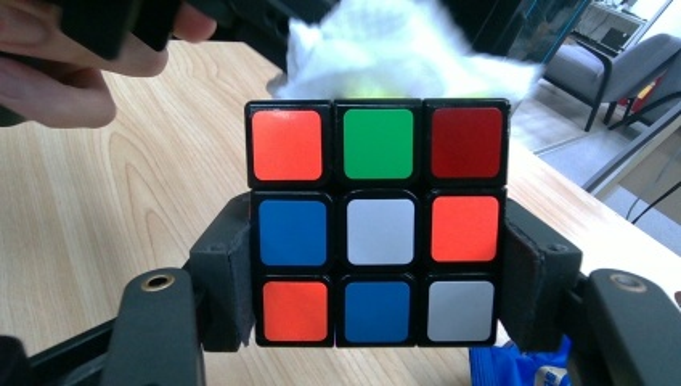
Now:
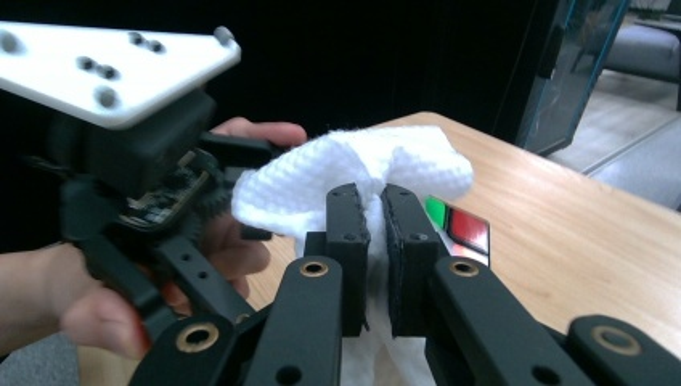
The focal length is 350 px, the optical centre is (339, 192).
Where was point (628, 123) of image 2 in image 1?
[547, 130]
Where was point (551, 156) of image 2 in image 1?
hidden
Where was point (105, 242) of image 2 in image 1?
out of view
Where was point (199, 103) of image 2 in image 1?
out of view
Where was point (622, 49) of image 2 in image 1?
[560, 62]
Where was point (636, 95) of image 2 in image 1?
[559, 109]
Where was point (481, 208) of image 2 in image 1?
hidden
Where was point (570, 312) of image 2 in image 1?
hidden
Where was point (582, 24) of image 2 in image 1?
[539, 22]
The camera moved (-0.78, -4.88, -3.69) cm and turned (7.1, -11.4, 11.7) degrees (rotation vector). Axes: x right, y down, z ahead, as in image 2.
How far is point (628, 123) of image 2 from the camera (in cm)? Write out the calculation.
Same point in image 1: (547, 130)
Lens distortion: small
Corrected for the turn = (547, 130) rotated by (-7.1, 11.4, -11.7) degrees = (632, 114)
Disparity in y = 114 - 123 = -9 px, too small to triangulate
Depth ≈ 231.0 cm
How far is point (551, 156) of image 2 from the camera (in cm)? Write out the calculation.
Same point in image 1: hidden, so can't triangulate
Depth ≈ 187.6 cm
